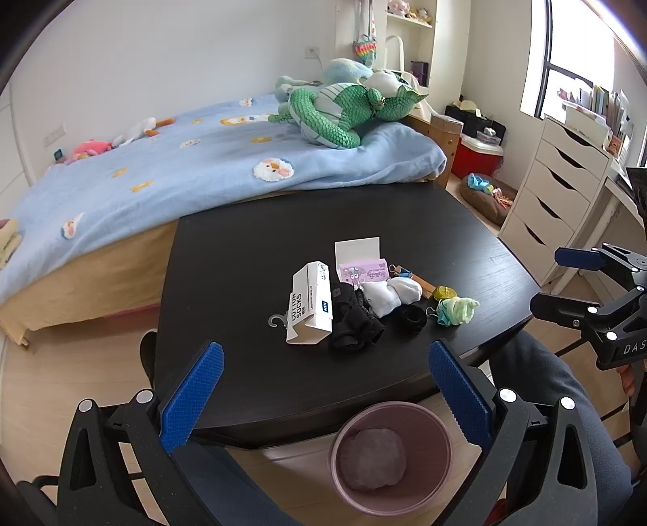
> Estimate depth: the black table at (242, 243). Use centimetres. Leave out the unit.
37.4
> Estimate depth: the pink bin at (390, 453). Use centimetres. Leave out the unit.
44.1
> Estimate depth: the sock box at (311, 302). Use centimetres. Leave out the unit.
23.1
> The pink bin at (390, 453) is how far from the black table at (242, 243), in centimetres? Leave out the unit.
53.4
